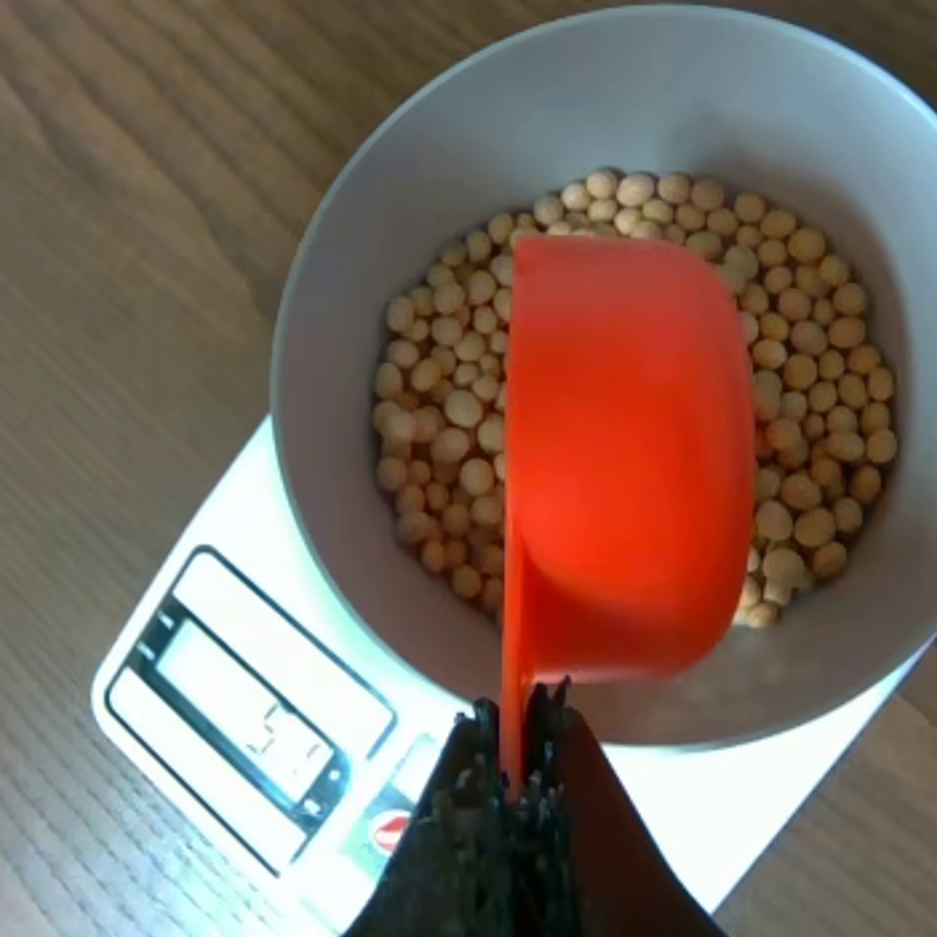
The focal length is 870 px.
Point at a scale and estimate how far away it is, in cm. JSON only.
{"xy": [268, 711], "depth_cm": 21.3}
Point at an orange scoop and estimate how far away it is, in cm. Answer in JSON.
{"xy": [628, 369], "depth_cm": 9.8}
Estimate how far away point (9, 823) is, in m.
0.248
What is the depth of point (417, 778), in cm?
20.2
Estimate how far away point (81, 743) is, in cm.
24.5
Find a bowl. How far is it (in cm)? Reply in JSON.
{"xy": [647, 89], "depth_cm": 15.3}
